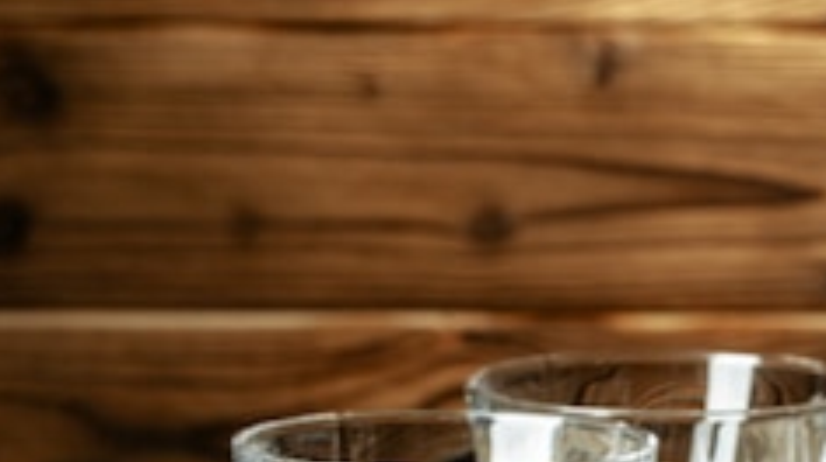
Say the depth of the glass rim @ <435, 421>. [m] Leave out the unit.
1.033
